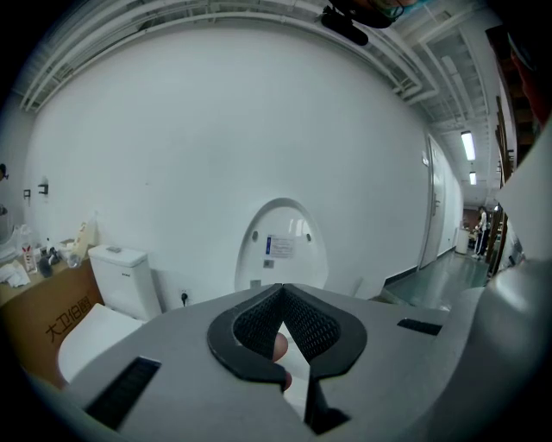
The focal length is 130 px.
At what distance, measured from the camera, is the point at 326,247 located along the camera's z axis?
0.742m

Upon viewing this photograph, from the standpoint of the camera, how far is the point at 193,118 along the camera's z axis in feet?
1.674

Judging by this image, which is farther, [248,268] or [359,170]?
[359,170]

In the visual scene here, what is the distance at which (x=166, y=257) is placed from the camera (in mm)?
565

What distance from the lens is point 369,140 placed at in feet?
2.453

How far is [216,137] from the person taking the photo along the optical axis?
0.554m

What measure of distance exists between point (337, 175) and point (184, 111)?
943mm

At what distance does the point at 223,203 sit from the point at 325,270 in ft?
1.933

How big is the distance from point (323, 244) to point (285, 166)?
0.439m

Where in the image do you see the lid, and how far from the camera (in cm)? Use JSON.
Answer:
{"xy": [280, 238], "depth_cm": 60.8}

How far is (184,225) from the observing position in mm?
570

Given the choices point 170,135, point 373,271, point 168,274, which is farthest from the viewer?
point 373,271

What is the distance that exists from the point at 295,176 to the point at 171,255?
0.785 m

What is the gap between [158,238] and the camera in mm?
545

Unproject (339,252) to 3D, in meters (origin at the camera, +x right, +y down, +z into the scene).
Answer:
(0.397, 0.206, 0.769)

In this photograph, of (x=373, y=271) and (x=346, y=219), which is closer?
(x=346, y=219)

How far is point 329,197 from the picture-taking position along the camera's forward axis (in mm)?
713

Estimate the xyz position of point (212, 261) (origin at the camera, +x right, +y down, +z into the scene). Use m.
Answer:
(-0.333, 0.213, 0.621)
